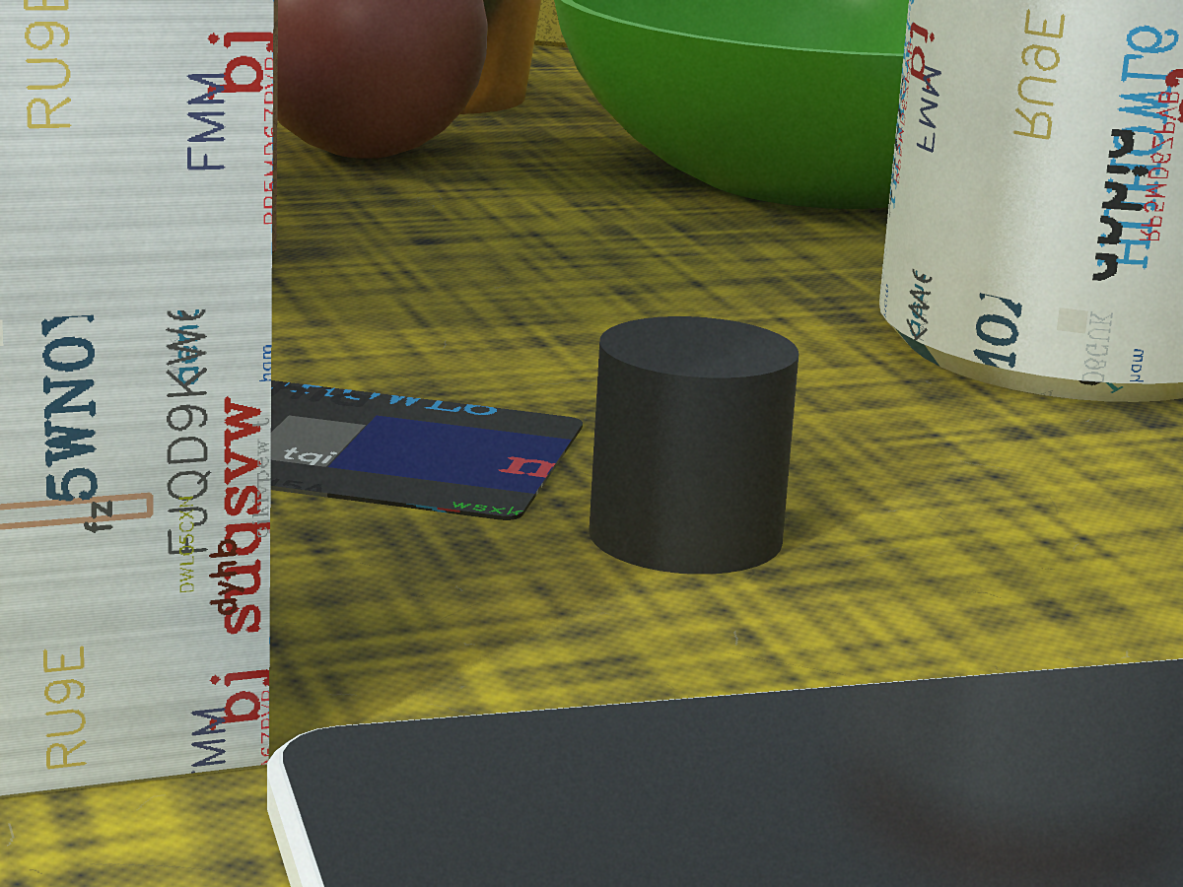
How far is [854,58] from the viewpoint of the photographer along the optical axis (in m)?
0.567

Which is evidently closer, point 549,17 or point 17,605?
point 17,605

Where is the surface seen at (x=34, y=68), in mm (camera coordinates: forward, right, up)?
(275, -65, 44)

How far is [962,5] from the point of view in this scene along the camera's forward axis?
469mm

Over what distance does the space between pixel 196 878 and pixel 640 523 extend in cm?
11.9

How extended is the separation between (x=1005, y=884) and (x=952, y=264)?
22.0 centimetres

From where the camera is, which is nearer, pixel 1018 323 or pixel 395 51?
pixel 1018 323

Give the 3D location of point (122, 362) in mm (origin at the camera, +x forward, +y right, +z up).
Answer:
(291, -58, 10)

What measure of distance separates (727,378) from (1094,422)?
123 millimetres

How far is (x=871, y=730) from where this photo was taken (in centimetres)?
31.9

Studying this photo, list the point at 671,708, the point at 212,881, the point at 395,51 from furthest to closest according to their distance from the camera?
the point at 395,51, the point at 671,708, the point at 212,881

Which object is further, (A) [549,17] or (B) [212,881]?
(A) [549,17]

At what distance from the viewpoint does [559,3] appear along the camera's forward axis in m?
0.621

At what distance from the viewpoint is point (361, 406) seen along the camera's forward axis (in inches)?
17.88

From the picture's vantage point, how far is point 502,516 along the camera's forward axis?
40.5 cm

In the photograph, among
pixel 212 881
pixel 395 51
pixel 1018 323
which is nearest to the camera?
pixel 212 881

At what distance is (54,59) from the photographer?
0.904ft

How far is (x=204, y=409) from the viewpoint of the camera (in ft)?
0.973

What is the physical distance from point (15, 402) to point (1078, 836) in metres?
0.142

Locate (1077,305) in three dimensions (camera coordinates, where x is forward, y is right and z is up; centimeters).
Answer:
(47.1, 9.7, 2.8)

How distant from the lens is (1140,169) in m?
0.461

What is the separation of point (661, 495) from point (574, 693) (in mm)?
51

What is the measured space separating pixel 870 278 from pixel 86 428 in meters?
0.301
